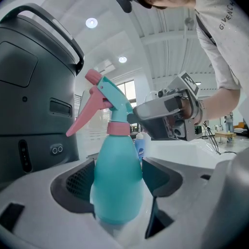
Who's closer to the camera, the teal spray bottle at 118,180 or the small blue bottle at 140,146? teal spray bottle
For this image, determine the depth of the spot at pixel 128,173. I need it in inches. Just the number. 2.7
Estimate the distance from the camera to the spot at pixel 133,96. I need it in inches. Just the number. 207.6
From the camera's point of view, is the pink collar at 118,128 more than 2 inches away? yes
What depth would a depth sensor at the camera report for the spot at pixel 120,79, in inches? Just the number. 203.7
